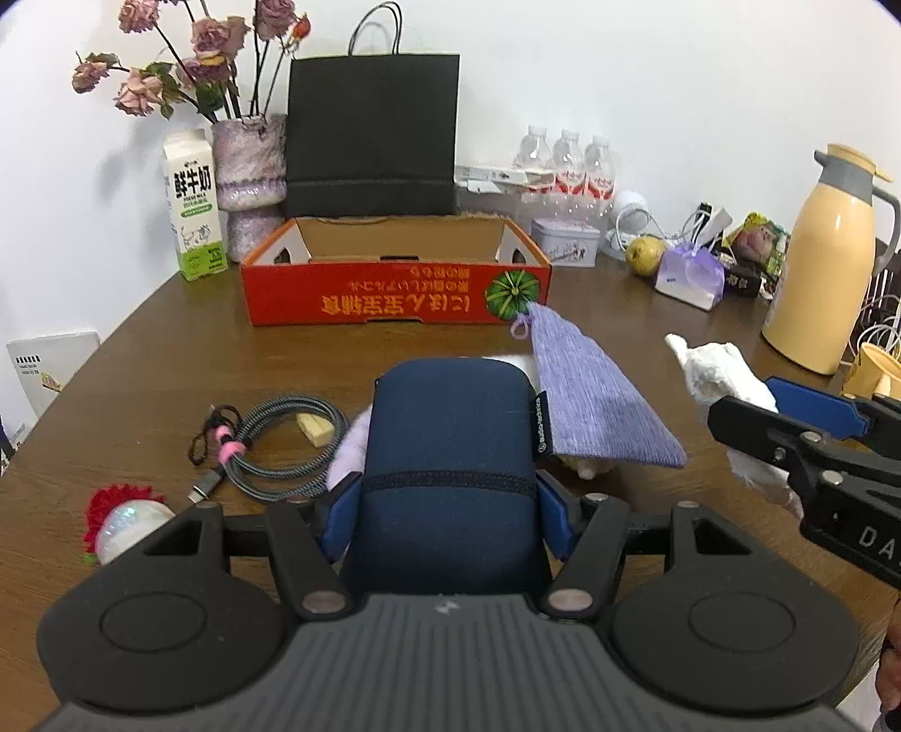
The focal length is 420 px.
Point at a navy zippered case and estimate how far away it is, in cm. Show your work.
Pixel: (451, 451)
Edge pixels: (362, 477), (536, 476)
Size in the image = sqrt((536 - 362)^2 + (477 - 476)^2) = 174 px
True size ≈ 5.8 cm
Distance = focal length * true size / size in the image = 420 * 5.8 / 174 = 14.0 cm
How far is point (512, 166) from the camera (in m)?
0.672
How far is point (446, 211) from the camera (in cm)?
59.8
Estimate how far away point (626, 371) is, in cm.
38.5
